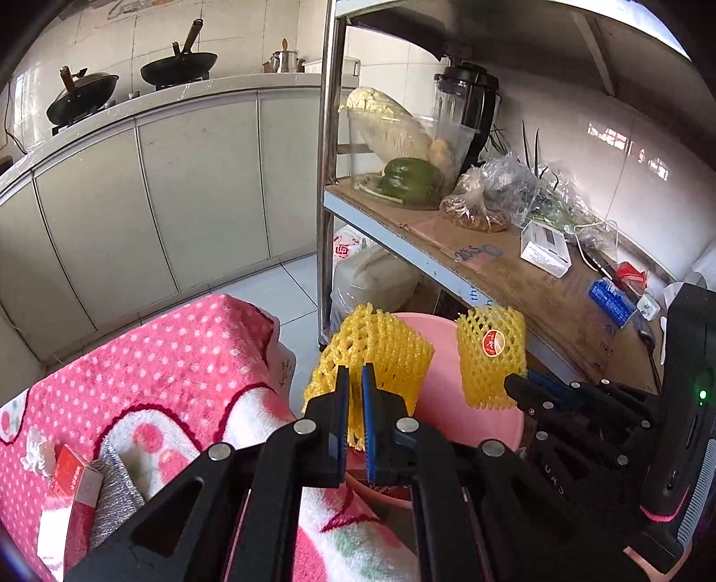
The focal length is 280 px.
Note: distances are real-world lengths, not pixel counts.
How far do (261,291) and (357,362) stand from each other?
96.8 centimetres

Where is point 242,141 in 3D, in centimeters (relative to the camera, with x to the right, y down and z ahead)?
(-36.5, -52.5, 72.4)

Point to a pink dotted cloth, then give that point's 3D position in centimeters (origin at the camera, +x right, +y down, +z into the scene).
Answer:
[148, 381], at (-19.1, 7.0, 19.4)

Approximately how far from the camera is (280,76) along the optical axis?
24.88 inches

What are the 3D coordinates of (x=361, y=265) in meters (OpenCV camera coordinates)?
(0.011, -0.078, 0.546)

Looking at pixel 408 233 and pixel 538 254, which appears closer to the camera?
pixel 538 254

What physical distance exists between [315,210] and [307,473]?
43.74 inches

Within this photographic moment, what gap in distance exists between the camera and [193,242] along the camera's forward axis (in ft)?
2.709

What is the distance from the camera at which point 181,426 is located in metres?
0.174

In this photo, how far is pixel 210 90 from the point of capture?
1.767ft

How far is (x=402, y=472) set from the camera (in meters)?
0.065

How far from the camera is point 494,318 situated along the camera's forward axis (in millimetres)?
193

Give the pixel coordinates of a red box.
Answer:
(72, 488)

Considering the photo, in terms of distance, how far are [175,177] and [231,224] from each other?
0.278m

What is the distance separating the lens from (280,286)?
105.6 cm

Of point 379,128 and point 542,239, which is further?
point 379,128

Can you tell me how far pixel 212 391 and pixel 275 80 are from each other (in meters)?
0.904

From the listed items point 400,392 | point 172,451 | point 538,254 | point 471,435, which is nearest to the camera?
point 400,392

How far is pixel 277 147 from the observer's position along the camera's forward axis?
81.0 cm
